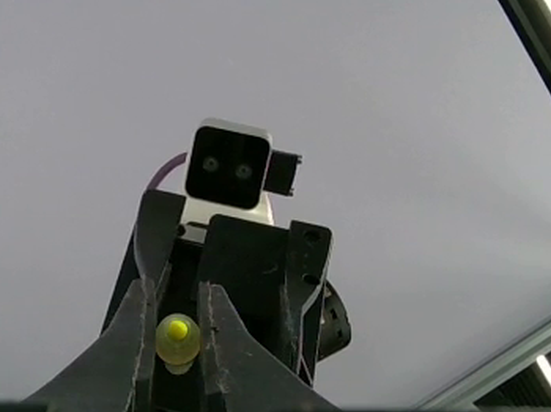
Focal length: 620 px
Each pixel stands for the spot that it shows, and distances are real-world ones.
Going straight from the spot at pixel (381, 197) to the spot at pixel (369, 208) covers 24 mm.
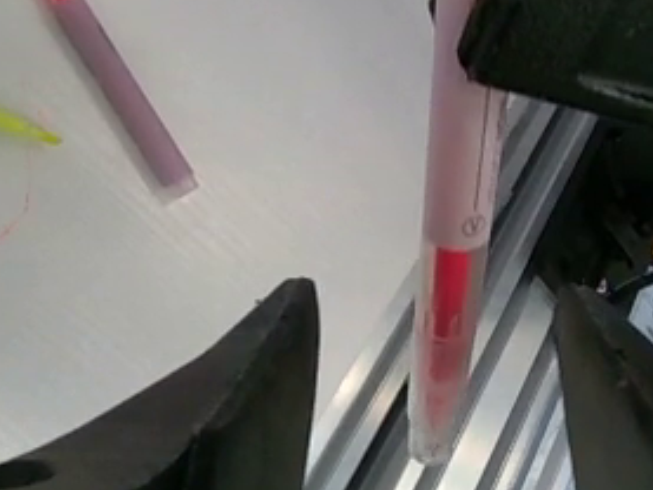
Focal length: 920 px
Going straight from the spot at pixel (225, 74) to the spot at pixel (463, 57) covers 279 mm.
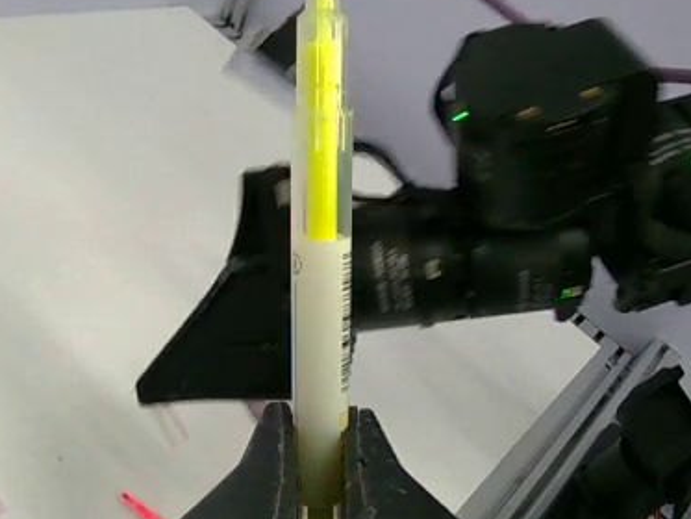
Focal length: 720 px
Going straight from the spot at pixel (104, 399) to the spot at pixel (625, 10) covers 649 mm.
